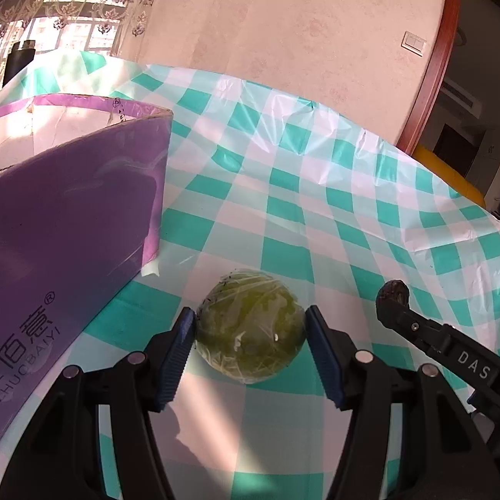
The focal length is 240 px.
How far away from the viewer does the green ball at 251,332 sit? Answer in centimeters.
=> 9.4
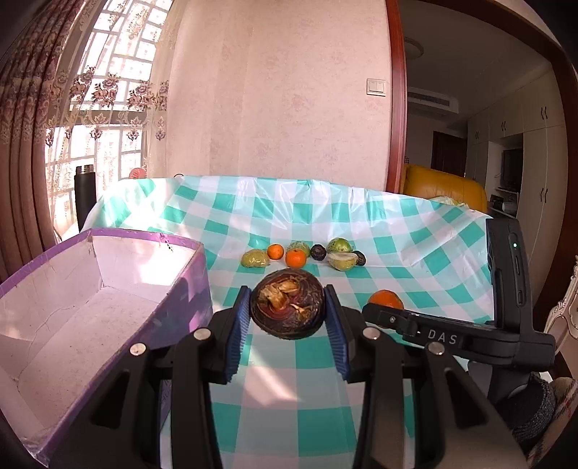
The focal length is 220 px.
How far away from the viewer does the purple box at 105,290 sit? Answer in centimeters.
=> 29.7
